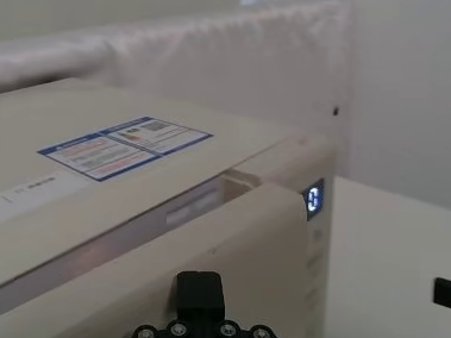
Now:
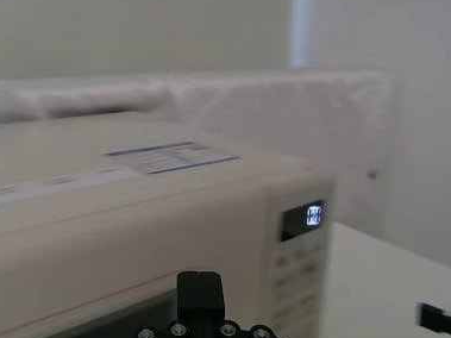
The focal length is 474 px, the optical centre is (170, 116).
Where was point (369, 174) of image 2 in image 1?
[332, 111]
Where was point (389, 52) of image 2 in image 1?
out of view
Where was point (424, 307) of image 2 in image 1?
[438, 282]
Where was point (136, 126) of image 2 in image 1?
[75, 100]
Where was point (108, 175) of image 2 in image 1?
[43, 190]
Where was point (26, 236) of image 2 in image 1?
out of view
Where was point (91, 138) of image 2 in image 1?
[18, 127]
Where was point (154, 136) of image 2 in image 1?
[99, 112]
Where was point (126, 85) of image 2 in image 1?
[58, 46]
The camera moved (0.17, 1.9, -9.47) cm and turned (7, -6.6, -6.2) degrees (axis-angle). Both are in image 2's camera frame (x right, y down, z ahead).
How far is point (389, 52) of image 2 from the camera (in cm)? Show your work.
In image 1: out of view, so can't triangulate
Depth ≈ 92.4 cm
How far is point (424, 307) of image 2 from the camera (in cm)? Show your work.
In image 1: (438, 282)
Lens distortion: small
Corrected for the turn = (438, 282) rotated by (-7, 6.6, 6.2) degrees = (508, 402)
Disparity in y = 402 - 307 = 95 px
Pixels from centre = 402 - 116 = 286 px
Depth = (focal length · move down - pixels from centre · move ahead) / disparity = (474 · 1.9 - 286 · (-9.47)) / 95 = (900.6 - (-2708.42)) / 95 = 3609.02 / 95 = 38.0 cm
